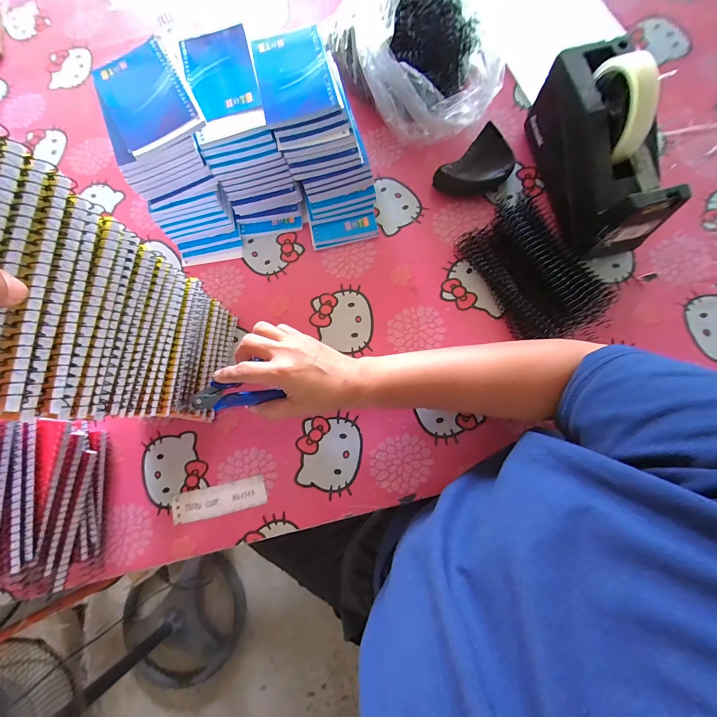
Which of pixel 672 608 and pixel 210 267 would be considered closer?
pixel 672 608

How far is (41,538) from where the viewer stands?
30.3cm

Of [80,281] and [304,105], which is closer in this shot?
[80,281]

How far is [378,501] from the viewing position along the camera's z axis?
0.354m

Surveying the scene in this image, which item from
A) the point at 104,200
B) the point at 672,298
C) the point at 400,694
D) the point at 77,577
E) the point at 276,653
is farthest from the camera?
the point at 276,653

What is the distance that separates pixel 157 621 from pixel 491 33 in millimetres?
1671

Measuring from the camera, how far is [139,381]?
0.264m

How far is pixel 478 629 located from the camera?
0.193m

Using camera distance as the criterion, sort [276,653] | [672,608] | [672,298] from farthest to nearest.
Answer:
[276,653] > [672,298] > [672,608]

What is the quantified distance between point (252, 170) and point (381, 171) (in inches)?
6.55

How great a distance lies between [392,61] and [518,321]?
309 millimetres

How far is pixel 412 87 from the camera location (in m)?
0.360

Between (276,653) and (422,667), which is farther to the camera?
(276,653)

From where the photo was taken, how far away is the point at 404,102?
37.9 centimetres

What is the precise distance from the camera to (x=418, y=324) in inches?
15.32

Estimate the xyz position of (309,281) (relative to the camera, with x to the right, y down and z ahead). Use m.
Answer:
(-0.061, -0.096, 0.409)

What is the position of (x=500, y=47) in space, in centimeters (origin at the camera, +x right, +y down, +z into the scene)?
(22.3, -49.0, 51.2)

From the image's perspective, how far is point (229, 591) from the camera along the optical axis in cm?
108.2

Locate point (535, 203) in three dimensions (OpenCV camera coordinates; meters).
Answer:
(0.214, -0.186, 0.393)

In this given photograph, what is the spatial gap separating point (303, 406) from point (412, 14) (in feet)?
1.525

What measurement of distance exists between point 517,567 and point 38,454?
0.418 meters

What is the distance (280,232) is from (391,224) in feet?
0.474

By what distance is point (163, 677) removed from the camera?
3.405 ft
